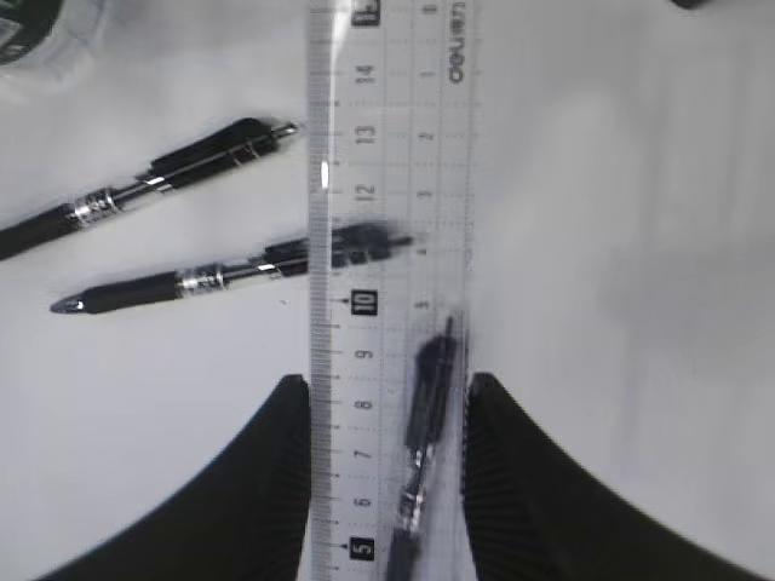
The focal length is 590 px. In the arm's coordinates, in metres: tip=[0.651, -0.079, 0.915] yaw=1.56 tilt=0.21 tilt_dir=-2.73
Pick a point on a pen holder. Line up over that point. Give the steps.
Pen holder: at (50, 36)
Spot straight below the gripper: (385, 384)
Error right in the picture ≈ -0.121 m
Error up in the picture ≈ 0.081 m
Picture right, in the arm's axes = (cos(yaw), sin(yaw)) = (cos(1.56), sin(1.56)) = (0.011, 1.000)
Picture up, in the arm's axes = (-sin(yaw), cos(yaw)) = (-1.000, 0.011)
Move = error right × picture right + error up × picture up = -0.121 × (0.011, 1.000) + 0.081 × (-1.000, 0.011) = (-0.082, -0.120) m
Target = tip + move = (0.651, -0.079) + (-0.082, -0.120) = (0.569, -0.199) m
Distance to move = √((-0.082)² + (-0.120)²) = 0.145 m
Lined up already (within 0.02 m)? 0.145 ≥ 0.02, so no
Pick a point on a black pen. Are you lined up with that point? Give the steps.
Black pen: at (248, 139)
Spot straight below the gripper: (385, 384)
Error right in the picture ≈ -0.059 m
Error up in the picture ≈ 0.046 m
Picture right, in the arm's axes = (cos(yaw), sin(yaw)) = (cos(1.56), sin(1.56)) = (0.011, 1.000)
Picture up, in the arm's axes = (-sin(yaw), cos(yaw)) = (-1.000, 0.011)
Move = error right × picture right + error up × picture up = -0.059 × (0.011, 1.000) + 0.046 × (-1.000, 0.011) = (-0.047, -0.058) m
Target = tip + move = (0.651, -0.079) + (-0.047, -0.058) = (0.604, -0.137) m
Distance to move = √((-0.047)² + (-0.058)²) = 0.075 m
Lined up (within 0.02 m)? 0.075 ≥ 0.02, so no
